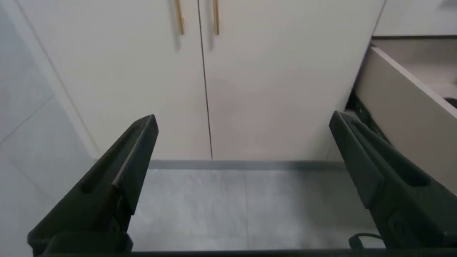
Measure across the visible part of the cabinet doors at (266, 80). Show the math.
True span ≈ 40.3 cm
Opposite edges: (206, 80), (354, 80)
Span in the image = 354 − 206 = 148 px
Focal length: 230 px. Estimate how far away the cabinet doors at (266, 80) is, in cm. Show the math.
Depth = focal length × true span ÷ span in the image = 230 × 40.3 ÷ 148 = 62.6 cm
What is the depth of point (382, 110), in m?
0.549
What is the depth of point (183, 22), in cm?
52.8
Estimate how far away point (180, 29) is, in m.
0.527
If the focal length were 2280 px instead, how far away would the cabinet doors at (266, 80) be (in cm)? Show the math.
Depth = focal length × true span ÷ span in the image = 2280 × 40.3 ÷ 148 = 620.8 cm
